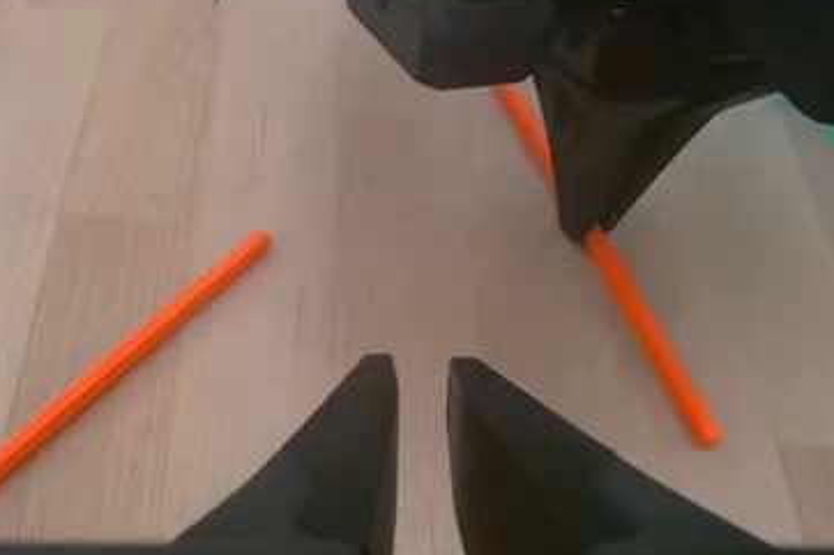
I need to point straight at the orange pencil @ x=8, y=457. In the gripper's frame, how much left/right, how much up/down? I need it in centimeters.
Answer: left: 10.8 / down: 6.4
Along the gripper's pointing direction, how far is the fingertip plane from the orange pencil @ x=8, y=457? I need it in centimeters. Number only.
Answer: 7.9
